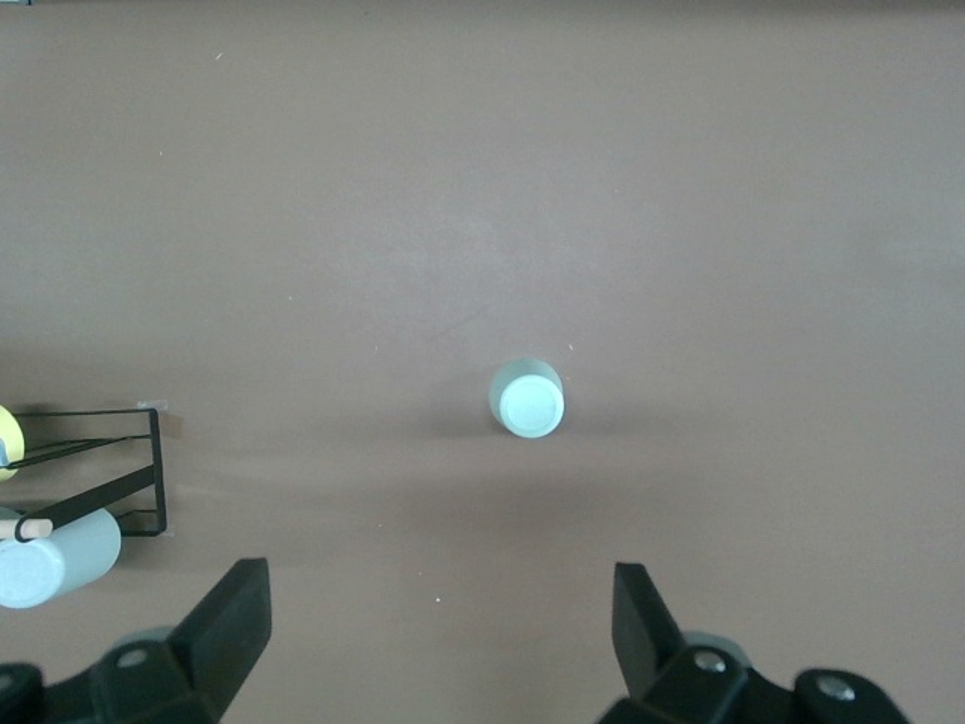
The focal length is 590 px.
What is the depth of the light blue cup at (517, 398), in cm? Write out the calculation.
Actual span ≈ 6.5 cm
Edge pixels: (490, 398), (563, 398)
Span in pixels = 563 - 490 = 73 px
Distance from the camera = focal length * actual span / span in pixels = 590 * 6.5 / 73 = 52.5 cm
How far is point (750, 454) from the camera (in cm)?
59.7
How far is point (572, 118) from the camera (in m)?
0.573
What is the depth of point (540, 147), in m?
0.575
